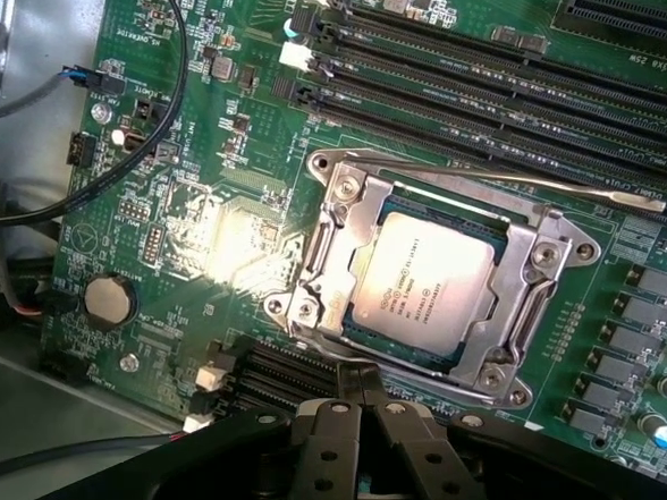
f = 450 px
Could you figure out which of the spot at [159, 324] and the socket at [445, 287] is farther away?
Answer:
The spot at [159, 324]
